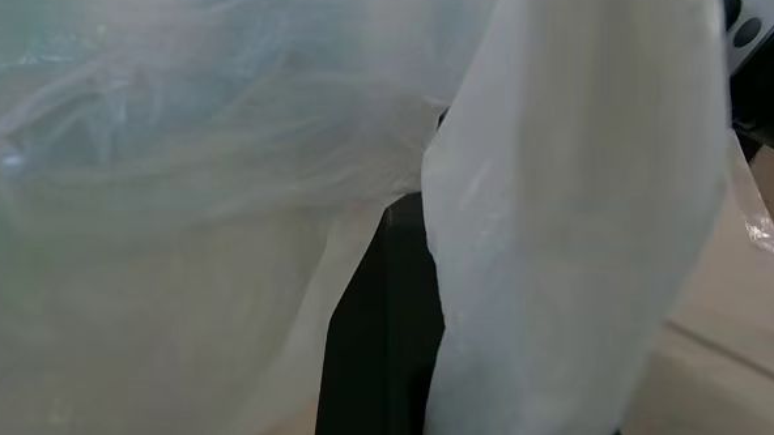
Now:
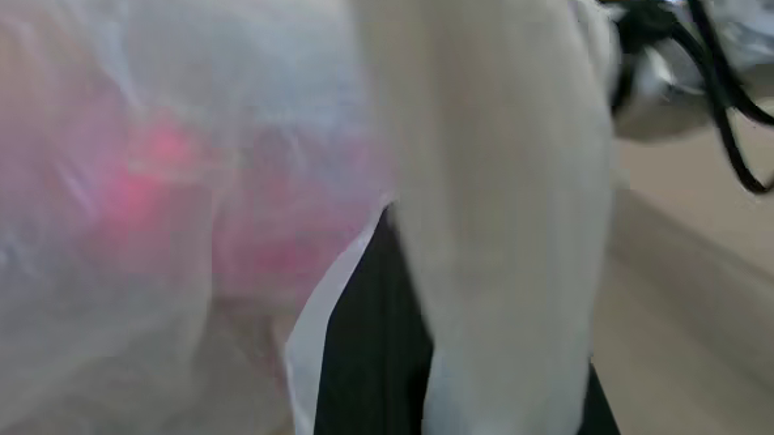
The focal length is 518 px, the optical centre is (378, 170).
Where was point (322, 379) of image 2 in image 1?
on the gripper
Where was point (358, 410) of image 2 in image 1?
on the gripper
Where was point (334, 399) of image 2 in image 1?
on the gripper
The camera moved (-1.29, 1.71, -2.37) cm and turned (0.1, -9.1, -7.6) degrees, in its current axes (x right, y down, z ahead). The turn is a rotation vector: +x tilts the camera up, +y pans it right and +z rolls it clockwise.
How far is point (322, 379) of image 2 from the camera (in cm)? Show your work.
In image 1: it moves with the camera, so can't triangulate
Depth by eye ≈ 6.4 cm
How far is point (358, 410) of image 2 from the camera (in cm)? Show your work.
In image 1: it moves with the camera, so can't triangulate
Depth by eye ≈ 6.0 cm
